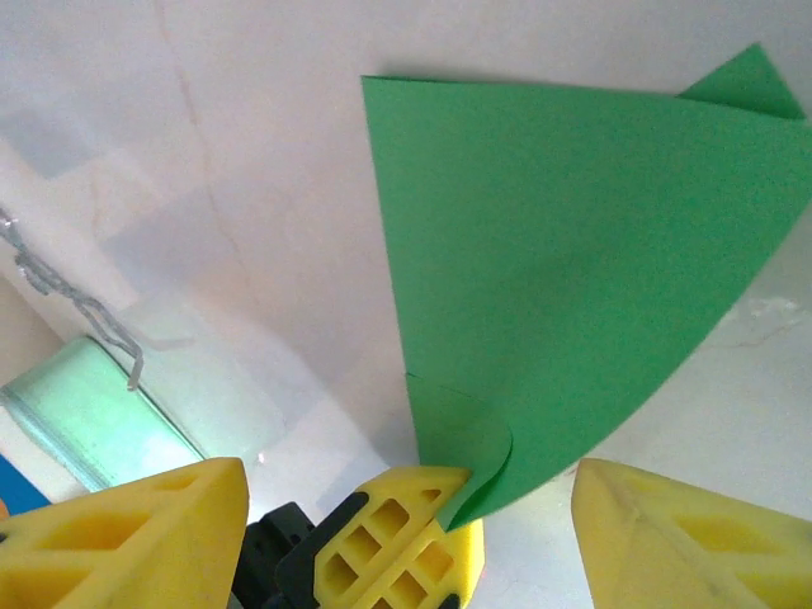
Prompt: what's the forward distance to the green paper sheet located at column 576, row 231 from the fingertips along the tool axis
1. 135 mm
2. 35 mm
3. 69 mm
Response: 2.

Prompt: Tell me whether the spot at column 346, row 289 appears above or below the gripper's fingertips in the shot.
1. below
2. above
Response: 2.

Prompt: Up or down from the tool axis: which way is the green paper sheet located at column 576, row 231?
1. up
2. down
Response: 1.

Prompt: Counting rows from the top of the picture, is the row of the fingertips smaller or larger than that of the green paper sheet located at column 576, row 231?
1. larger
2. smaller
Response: 1.

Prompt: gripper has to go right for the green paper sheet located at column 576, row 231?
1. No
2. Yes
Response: 2.

